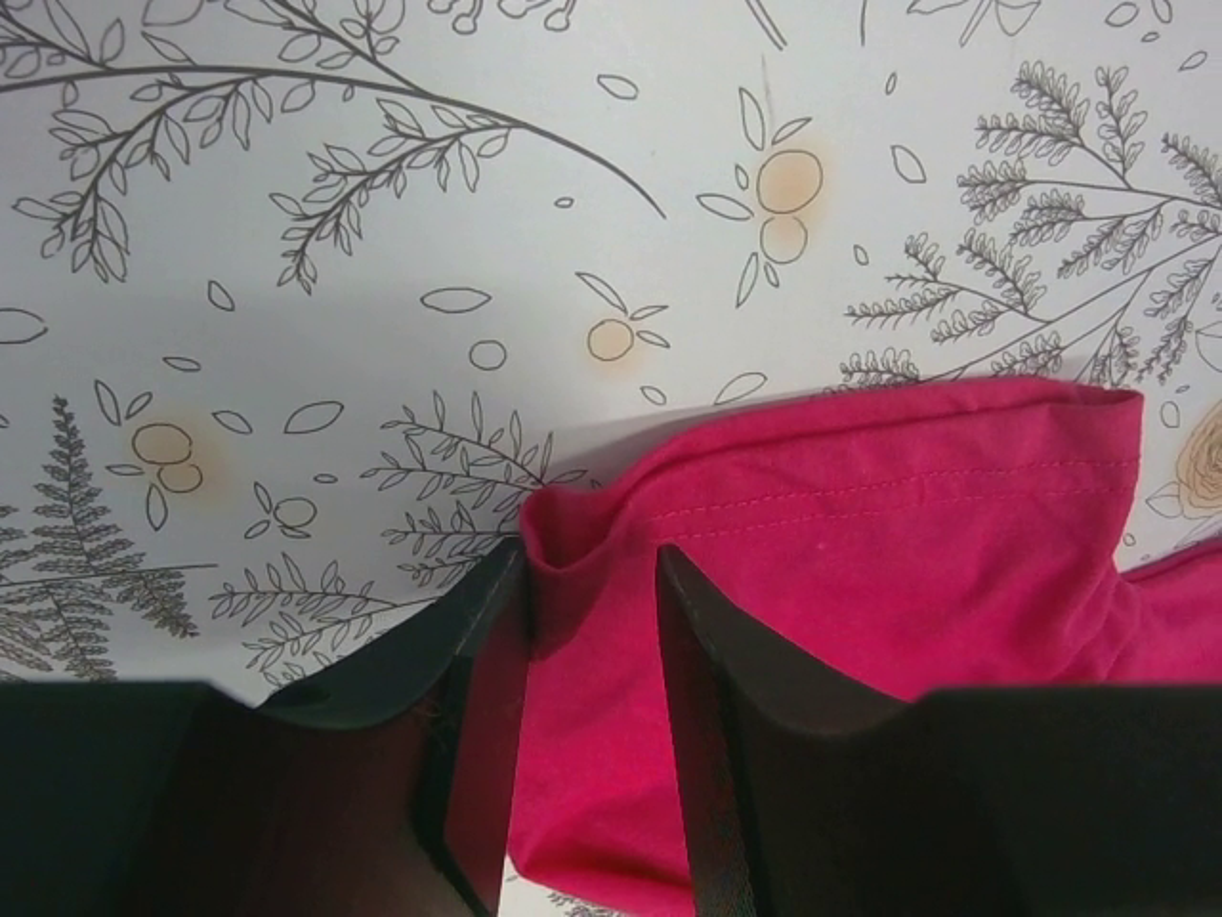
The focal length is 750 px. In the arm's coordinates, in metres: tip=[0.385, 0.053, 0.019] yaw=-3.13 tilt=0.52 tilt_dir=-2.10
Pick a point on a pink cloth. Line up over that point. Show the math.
Pink cloth: pixel (923, 533)
Spot straight below the gripper: (588, 555)
Offset right in the picture ≈ 0.077 m
Offset up in the picture ≈ -0.006 m (measured in the arm's xy plane; from this camera angle, the point appears above the landing spot)
Picture right, in the arm's axes = (cos(yaw), sin(yaw)) = (cos(-3.13), sin(-3.13)) = (-1.000, -0.012)
Picture up, in the arm's axes = (-sin(yaw), cos(yaw)) = (0.012, -1.000)
Move = offset right · picture right + offset up · picture up = 0.077 · (-1.000, -0.012) + (-0.006) · (0.012, -1.000) = (-0.077, 0.005) m
New position = tip + move = (0.385, 0.053) + (-0.077, 0.005) = (0.308, 0.058) m
Distance to move = √((-0.077)² + 0.005²) = 0.077 m
Already lined up (within 0.02 m)? 0.077 ≥ 0.02, so no
